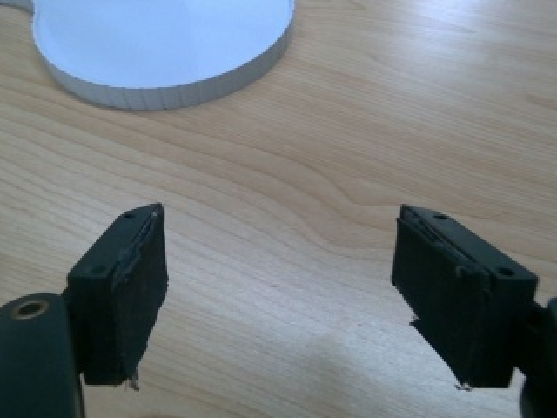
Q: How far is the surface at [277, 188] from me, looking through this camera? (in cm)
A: 18.4
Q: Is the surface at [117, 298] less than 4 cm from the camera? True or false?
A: false
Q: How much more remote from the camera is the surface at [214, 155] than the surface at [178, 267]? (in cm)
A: 3.3
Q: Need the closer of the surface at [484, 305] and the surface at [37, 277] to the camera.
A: surface at [484, 305]
